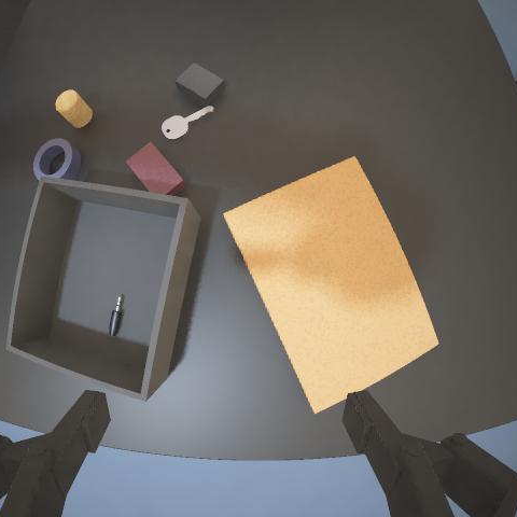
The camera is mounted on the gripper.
the cylinder at (73,108) separation from fingertips: 11.9 inches.
the key at (182,124) horizontal side vs hand: Left.
the plug at (115,319) lateral side relative to the gripper: Left.
the box at (333,281) offset from gripper (L/R): Right 3.4 inches.
forward end effector travel left to the roll of tape at (49,156): 9.0 inches.
